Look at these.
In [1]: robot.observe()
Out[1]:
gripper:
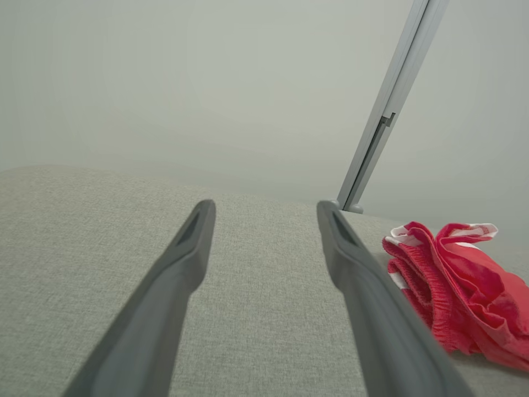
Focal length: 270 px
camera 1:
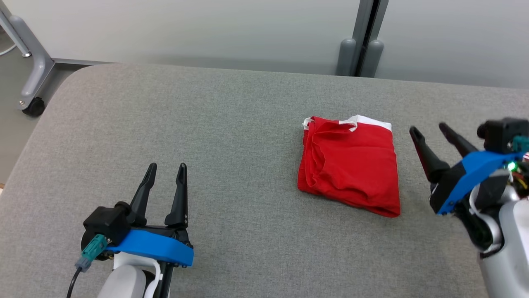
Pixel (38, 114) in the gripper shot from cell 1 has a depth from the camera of 26.3 in.
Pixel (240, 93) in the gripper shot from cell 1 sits 24.8 in from the camera.
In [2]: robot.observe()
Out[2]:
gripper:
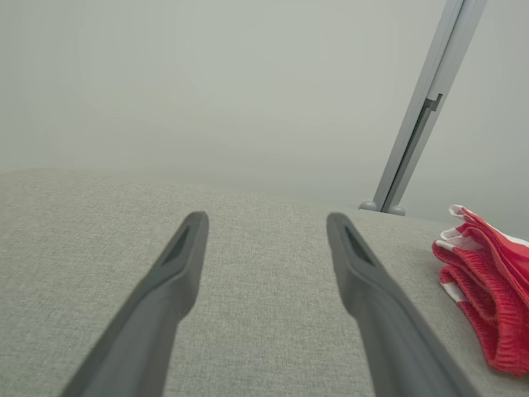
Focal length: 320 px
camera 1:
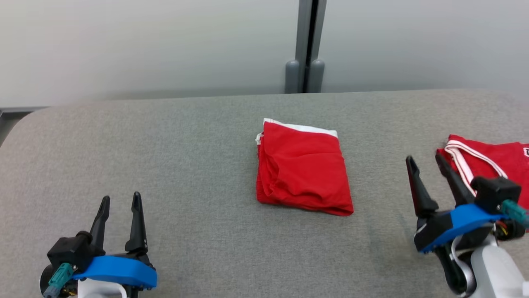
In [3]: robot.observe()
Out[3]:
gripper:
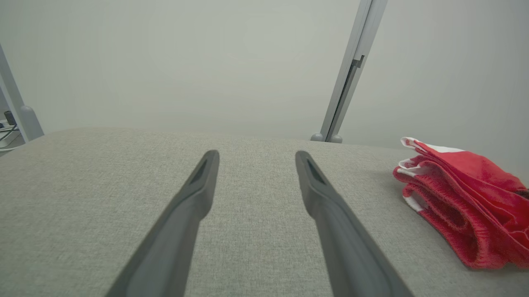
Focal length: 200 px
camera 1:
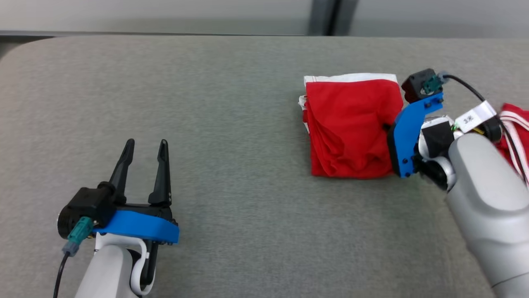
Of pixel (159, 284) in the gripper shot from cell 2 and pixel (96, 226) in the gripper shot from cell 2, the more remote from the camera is pixel (96, 226) in the gripper shot from cell 2.
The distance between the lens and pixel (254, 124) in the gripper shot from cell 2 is 26.7 in.
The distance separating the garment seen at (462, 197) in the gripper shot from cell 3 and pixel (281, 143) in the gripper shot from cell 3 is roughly 9.8 in.
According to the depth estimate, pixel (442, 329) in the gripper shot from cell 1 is 8.8 in from the camera.
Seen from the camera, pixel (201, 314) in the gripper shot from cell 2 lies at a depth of 9.3 in.
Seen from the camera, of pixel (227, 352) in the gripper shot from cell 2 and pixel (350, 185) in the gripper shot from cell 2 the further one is pixel (350, 185) in the gripper shot from cell 2.
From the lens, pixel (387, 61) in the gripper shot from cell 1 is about 22.9 in away.
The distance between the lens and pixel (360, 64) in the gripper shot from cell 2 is 23.8 in.
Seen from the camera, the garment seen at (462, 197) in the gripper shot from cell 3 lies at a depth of 7.6 in.
